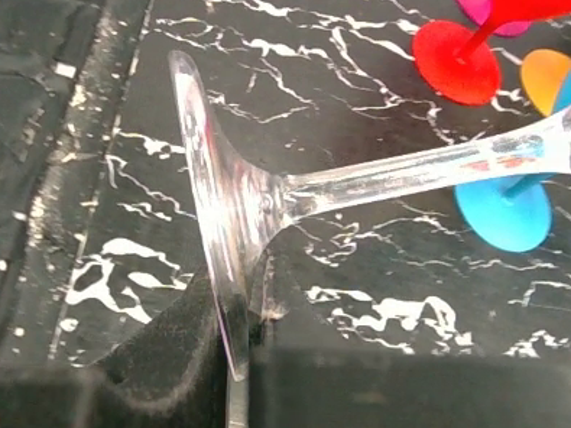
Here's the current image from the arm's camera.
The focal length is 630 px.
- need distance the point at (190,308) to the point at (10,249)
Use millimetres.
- 234 millimetres
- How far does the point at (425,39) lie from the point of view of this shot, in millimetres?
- 462 millimetres
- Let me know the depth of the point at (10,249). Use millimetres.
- 307 millimetres
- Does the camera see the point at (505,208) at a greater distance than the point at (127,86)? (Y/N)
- Y
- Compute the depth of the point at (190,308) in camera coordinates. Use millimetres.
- 105 millimetres
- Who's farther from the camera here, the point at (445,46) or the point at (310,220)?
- the point at (445,46)
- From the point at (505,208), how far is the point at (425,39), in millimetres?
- 140 millimetres
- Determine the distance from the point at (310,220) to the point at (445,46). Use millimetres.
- 194 millimetres
